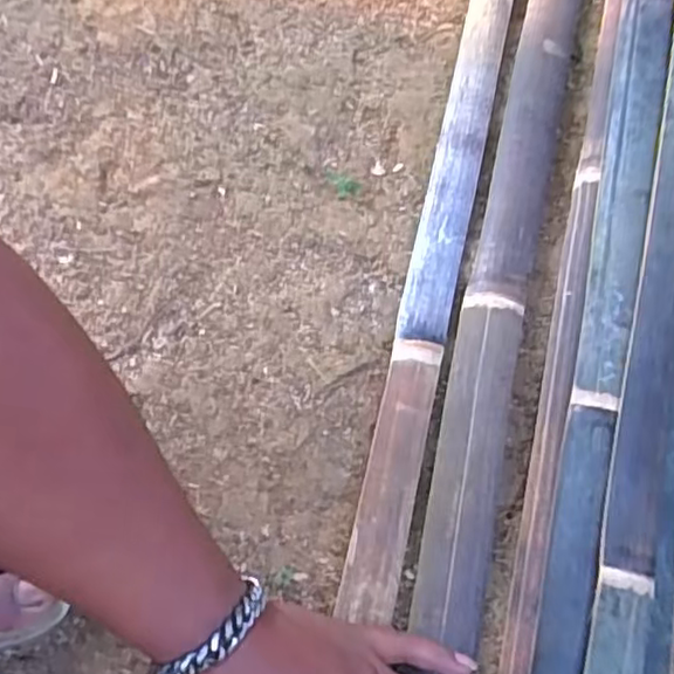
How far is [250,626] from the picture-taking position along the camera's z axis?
0.346m

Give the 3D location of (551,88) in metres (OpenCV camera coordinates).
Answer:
(0.165, -0.187, 0.585)

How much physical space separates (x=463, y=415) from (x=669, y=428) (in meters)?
0.123

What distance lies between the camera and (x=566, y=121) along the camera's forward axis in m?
0.589

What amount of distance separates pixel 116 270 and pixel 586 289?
12.85 inches

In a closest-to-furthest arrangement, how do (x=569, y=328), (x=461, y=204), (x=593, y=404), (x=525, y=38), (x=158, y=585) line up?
(x=158, y=585) → (x=593, y=404) → (x=569, y=328) → (x=461, y=204) → (x=525, y=38)

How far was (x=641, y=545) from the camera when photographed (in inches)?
15.47

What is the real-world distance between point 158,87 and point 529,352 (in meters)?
0.376

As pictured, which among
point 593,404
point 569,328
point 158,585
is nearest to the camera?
point 158,585

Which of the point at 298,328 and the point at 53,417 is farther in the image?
the point at 298,328

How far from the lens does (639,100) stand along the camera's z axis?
54.1 centimetres

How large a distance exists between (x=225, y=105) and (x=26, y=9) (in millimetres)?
216

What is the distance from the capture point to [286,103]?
61.3cm

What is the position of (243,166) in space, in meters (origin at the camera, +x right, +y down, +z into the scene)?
(-0.069, -0.126, 0.587)

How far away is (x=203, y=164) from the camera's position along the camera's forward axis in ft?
1.950

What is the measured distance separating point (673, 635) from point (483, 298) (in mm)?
237

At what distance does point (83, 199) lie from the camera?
581mm

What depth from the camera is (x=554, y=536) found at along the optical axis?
1.346 ft

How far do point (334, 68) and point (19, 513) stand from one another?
46.9 cm

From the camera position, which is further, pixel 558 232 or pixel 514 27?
pixel 514 27

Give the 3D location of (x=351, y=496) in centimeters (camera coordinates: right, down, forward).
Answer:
(1.0, 10.3, 46.4)

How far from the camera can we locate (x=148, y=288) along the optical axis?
1.767 ft

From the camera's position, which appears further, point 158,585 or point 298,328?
point 298,328
